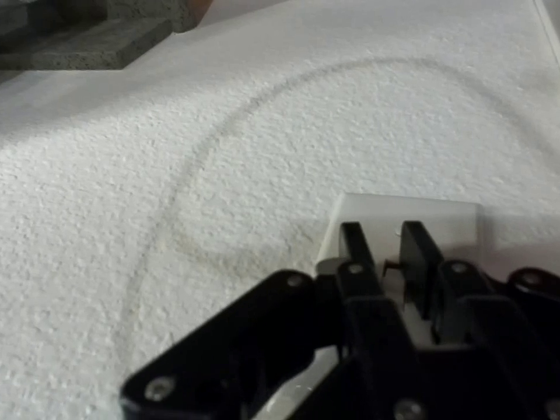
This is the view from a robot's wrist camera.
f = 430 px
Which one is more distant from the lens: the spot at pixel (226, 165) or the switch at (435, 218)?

the spot at pixel (226, 165)

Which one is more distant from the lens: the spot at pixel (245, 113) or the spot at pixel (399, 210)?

the spot at pixel (245, 113)

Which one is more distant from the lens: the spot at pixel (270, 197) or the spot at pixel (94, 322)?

the spot at pixel (270, 197)

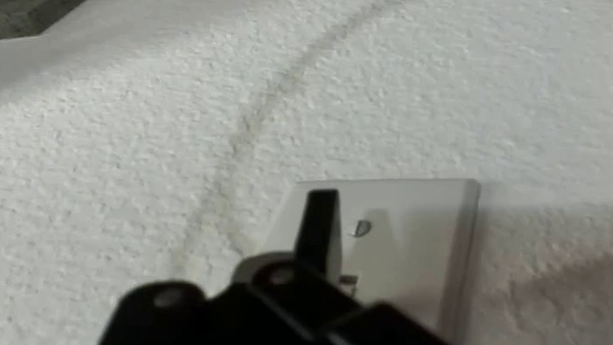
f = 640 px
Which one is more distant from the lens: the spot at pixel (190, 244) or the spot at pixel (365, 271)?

the spot at pixel (190, 244)

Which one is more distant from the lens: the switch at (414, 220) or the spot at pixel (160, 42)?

the spot at pixel (160, 42)

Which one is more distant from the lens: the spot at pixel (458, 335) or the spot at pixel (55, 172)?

the spot at pixel (55, 172)

